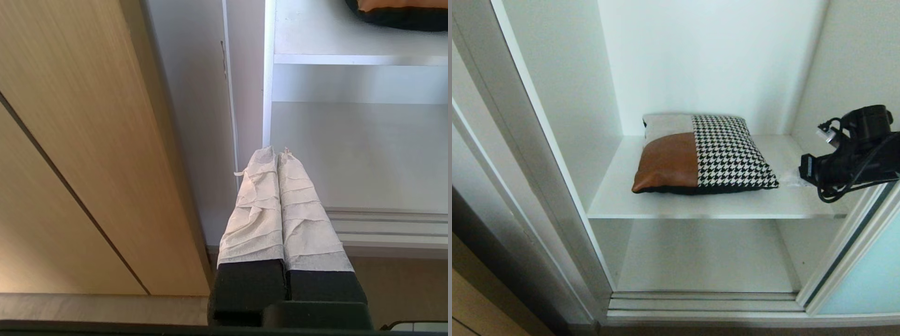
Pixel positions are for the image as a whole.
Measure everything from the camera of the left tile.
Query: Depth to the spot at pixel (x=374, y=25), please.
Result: 57.2 cm
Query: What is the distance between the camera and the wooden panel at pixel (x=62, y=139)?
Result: 32.1 cm
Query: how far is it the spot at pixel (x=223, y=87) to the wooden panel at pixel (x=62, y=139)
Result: 22.5 cm
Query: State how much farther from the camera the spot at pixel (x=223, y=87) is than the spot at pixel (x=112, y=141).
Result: 12.5 cm
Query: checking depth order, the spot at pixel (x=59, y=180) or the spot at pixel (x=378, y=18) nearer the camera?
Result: The spot at pixel (x=59, y=180)
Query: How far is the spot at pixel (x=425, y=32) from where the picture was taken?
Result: 55.1 cm
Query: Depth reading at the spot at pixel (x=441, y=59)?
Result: 51.5 cm
